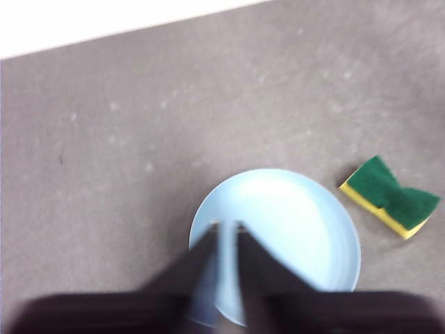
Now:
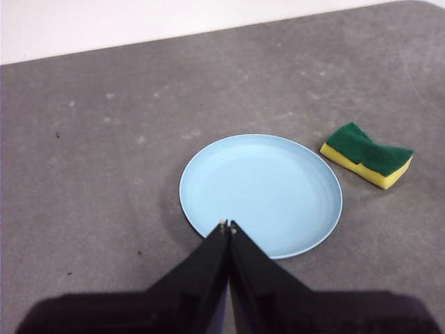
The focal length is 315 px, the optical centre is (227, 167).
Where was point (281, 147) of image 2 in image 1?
[297, 184]
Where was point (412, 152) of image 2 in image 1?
[439, 199]
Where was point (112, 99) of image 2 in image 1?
[116, 110]
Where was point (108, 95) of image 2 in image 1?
[112, 105]
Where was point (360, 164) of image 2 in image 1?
[382, 209]
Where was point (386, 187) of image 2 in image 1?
[407, 237]
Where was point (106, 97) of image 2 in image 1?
[110, 107]
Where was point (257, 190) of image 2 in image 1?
[270, 238]
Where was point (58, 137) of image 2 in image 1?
[62, 162]
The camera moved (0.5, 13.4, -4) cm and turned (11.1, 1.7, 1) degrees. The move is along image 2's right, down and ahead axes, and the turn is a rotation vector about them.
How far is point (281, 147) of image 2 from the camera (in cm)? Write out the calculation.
Same point in image 1: (297, 184)
Lens distortion: small
Corrected for the turn = (297, 184) rotated by (-11.1, -1.7, -1) degrees = (290, 245)
Shift in y = 245 - 147 = 98 px
Pixels from centre = 245 - 167 = 78 px
Depth = (focal length · move down - pixels from centre · move ahead) / shift = (315 · 13.4 - 78 · (-4)) / 98 = (4221 - (-312)) / 98 = 4533 / 98 = 46.3 cm
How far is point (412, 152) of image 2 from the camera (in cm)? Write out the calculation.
Same point in image 1: (439, 199)
Lens distortion: small
Corrected for the turn = (439, 199) rotated by (-11.1, -1.7, -1) degrees = (434, 258)
Shift in y = 258 - 152 = 106 px
Pixels from centre = 258 - 167 = 91 px
Depth = (focal length · move down - pixels from centre · move ahead) / shift = (315 · 13.4 - 91 · (-4)) / 106 = (4221 - (-364)) / 106 = 4585 / 106 = 43.3 cm
